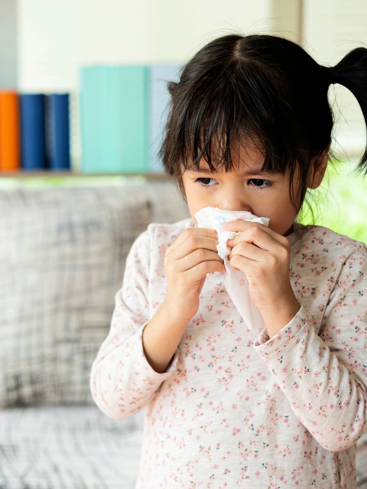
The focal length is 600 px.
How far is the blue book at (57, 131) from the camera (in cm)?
194.3
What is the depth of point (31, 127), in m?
1.92
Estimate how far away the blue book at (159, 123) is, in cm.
193.8
